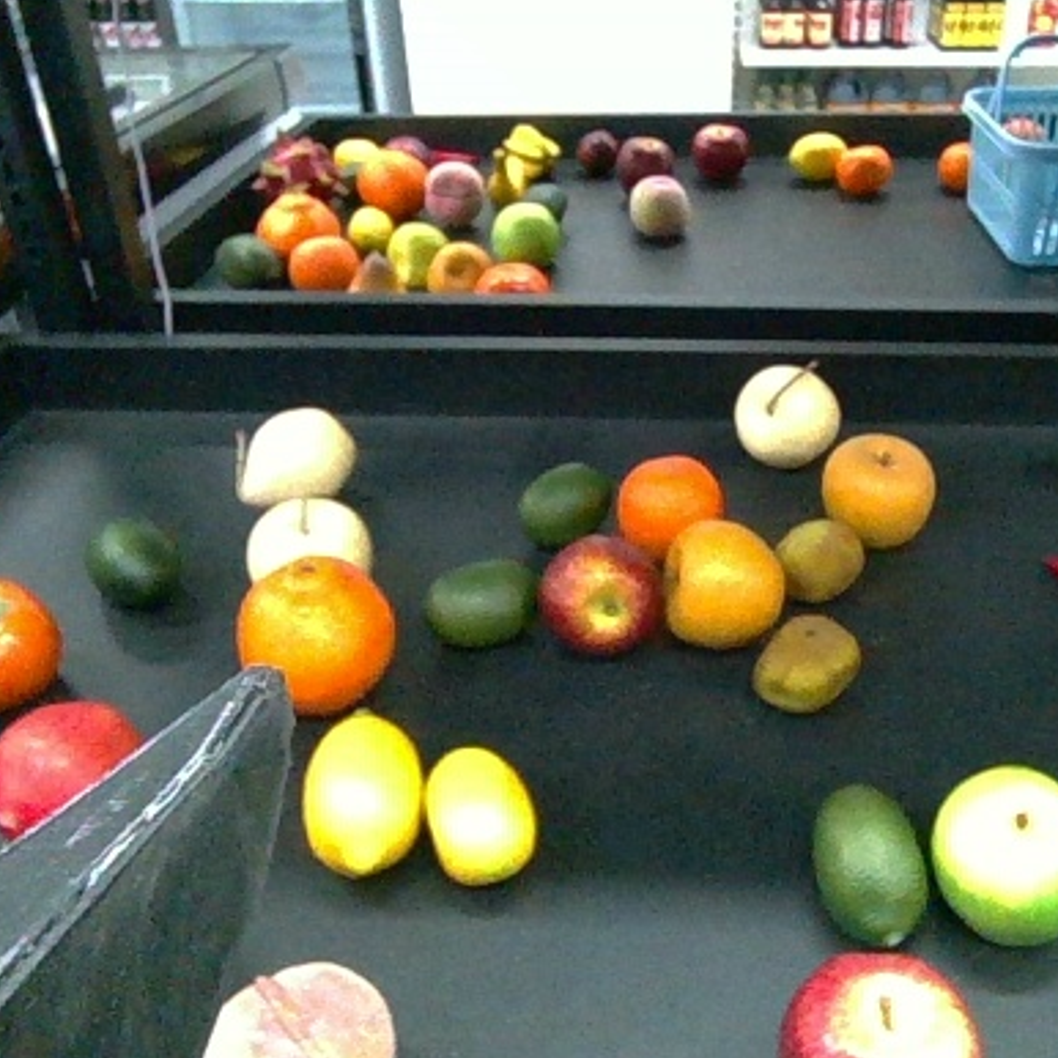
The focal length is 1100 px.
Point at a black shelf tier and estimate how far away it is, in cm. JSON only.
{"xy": [609, 977], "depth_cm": 55.0}
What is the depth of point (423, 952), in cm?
56.4
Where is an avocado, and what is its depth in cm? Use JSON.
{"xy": [872, 859], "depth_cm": 56.1}
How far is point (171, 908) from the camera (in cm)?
8.0
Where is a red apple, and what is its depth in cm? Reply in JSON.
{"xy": [881, 1037], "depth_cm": 46.3}
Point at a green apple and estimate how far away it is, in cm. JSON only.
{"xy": [1018, 853], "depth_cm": 54.9}
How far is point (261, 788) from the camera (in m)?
0.093
